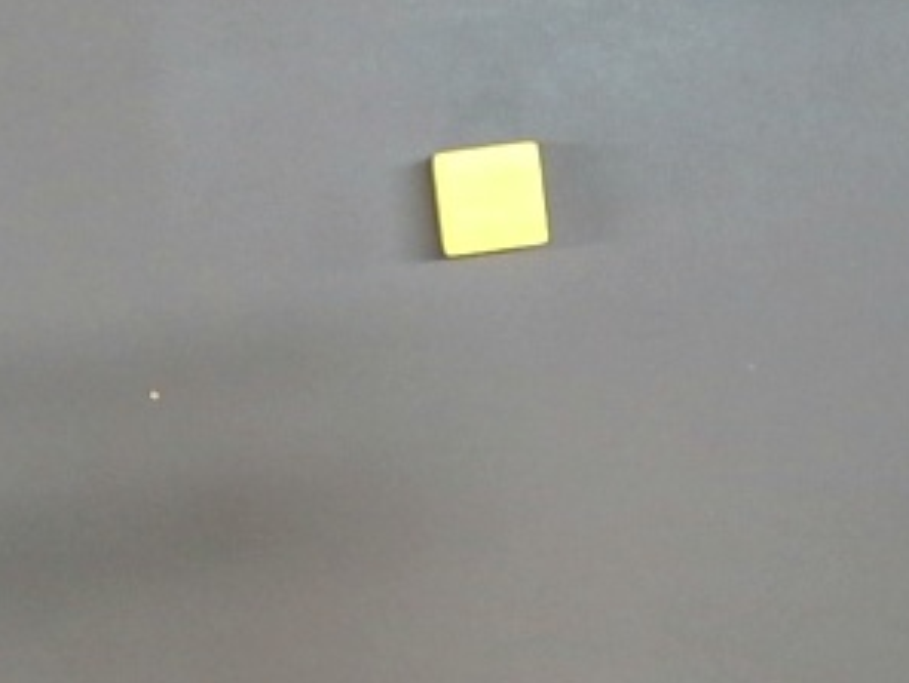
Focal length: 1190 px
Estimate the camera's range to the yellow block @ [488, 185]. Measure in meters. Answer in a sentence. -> Along the camera's viewing axis, the yellow block @ [488, 185] is 0.569 meters out.
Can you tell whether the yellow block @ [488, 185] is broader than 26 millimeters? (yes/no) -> yes
